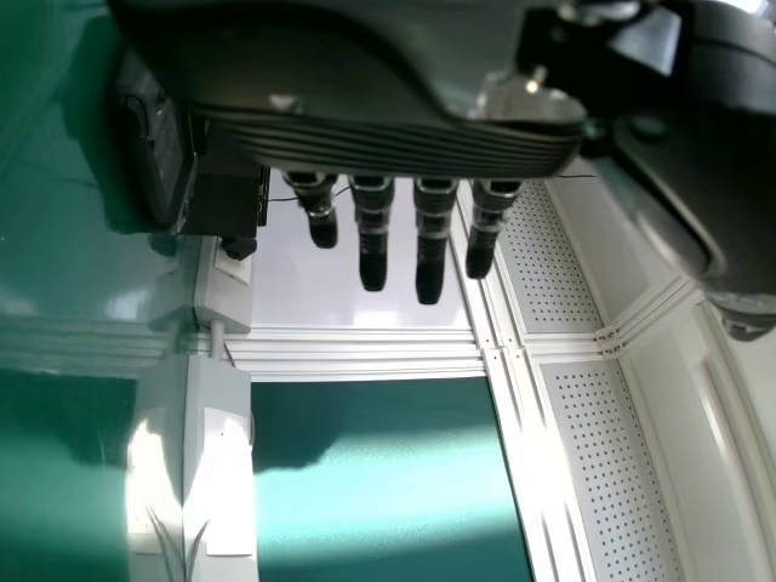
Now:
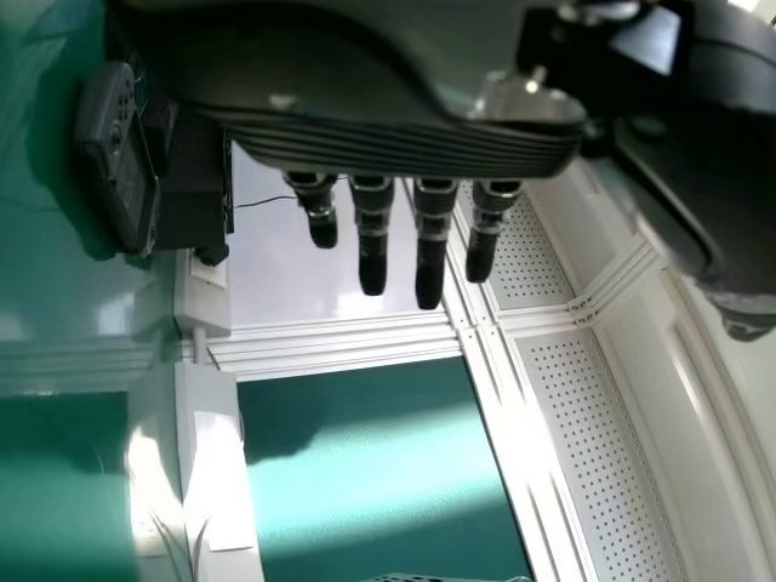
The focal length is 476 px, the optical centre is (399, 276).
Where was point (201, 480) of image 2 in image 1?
[205, 480]
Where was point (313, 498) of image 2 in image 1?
[319, 510]
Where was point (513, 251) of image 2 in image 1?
[543, 275]
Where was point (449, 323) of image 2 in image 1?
[474, 342]
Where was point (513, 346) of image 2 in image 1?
[538, 371]
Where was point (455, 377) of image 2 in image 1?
[476, 397]
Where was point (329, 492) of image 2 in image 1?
[336, 505]
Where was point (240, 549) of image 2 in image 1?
[238, 556]
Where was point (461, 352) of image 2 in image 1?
[484, 372]
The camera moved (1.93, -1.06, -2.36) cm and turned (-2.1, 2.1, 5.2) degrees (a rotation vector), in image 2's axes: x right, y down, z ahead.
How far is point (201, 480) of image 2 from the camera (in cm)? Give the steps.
Same point in image 1: (205, 480)
Lens distortion: too large to triangulate
Depth by eye ≈ 48.4 cm
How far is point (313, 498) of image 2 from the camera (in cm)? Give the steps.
Same point in image 1: (319, 510)
Lens distortion: too large to triangulate
Depth by eye ≈ 57.9 cm
